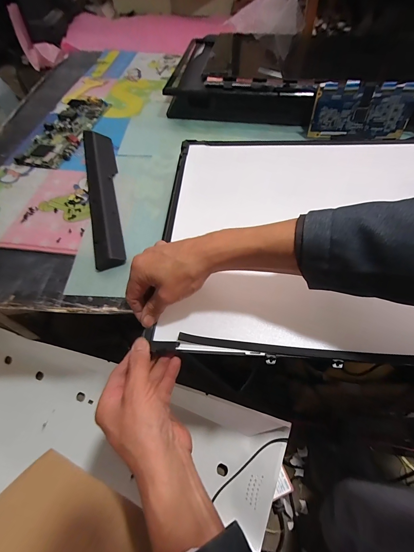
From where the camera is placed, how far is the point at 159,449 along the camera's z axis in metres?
0.231

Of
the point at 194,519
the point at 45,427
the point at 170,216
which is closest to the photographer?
the point at 194,519

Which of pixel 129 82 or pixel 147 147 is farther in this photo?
pixel 129 82

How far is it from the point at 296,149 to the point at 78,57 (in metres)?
0.852

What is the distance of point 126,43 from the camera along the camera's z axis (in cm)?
116.5

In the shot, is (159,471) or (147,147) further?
(147,147)

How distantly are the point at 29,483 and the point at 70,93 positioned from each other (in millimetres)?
831

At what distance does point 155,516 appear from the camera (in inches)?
8.34

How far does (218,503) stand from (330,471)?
0.204 meters

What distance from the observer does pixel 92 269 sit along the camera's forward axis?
419mm

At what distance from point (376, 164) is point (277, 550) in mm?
707

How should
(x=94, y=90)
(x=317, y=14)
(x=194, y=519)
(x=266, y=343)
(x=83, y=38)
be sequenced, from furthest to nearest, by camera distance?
(x=83, y=38) → (x=317, y=14) → (x=94, y=90) → (x=266, y=343) → (x=194, y=519)

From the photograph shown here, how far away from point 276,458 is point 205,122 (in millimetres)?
732

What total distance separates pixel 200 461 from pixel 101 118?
2.575 ft

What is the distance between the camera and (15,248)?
44.9 centimetres

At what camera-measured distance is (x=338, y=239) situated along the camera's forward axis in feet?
0.783

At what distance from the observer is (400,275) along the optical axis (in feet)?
0.748

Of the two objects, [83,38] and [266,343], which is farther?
[83,38]

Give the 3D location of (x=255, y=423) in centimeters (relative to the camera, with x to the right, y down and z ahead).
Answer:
(8.9, 27.0, 49.6)

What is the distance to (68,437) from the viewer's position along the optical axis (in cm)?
53.4

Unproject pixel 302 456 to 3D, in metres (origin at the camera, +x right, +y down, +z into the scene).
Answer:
(0.187, 0.352, 0.528)

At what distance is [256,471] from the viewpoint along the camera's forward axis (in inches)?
19.20

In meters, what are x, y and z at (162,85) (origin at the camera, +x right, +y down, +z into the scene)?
(-0.125, -0.532, 0.755)
